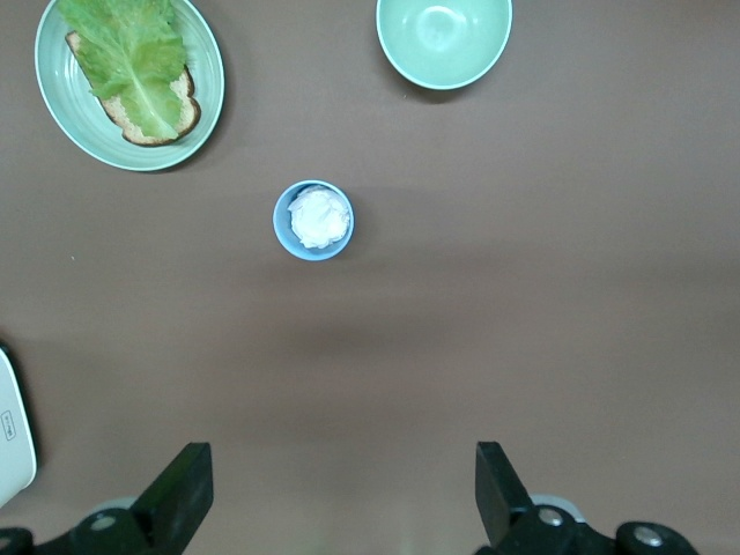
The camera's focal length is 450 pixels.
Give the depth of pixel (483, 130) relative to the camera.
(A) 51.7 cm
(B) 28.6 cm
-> (A)
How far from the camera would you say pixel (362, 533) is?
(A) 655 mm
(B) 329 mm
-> (A)
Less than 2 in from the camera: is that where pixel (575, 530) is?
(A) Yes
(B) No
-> (B)
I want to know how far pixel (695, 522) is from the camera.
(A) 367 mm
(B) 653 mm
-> (B)
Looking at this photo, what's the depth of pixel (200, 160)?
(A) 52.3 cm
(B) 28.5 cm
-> (A)
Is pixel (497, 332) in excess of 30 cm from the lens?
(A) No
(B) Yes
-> (B)
